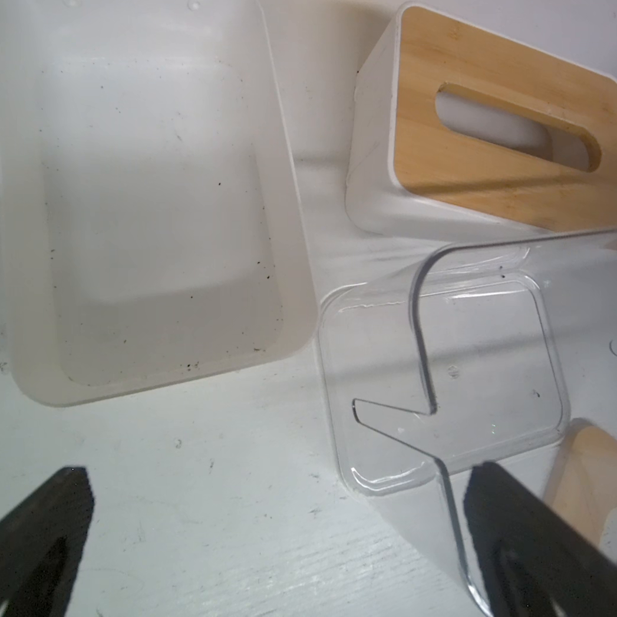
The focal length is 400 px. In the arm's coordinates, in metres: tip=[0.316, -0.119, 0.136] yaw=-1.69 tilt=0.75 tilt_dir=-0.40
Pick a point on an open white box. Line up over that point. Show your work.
Open white box: pixel (137, 184)
Going straight down, the gripper lands at: (221, 417)
Offset right in the image ≈ -0.053 m
Offset up in the image ≈ 0.121 m
Image right, in the arm's axes = (cos(yaw), sin(yaw)) = (cos(-1.69), sin(-1.69)) = (-0.119, -0.993)
Image up, in the arm's axes = (-sin(yaw), cos(yaw)) = (0.993, -0.119)
Move = offset right × image right + offset up × image up = -0.053 × (-0.119, -0.993) + 0.121 × (0.993, -0.119) = (0.126, 0.038) m
Goal = tip + move = (0.316, -0.119) + (0.126, 0.038) = (0.442, -0.081) m
Length of the move = √(0.126² + 0.038²) = 0.132 m
Lined up before the move (within 0.02 m)? 0.132 ≥ 0.02, so no
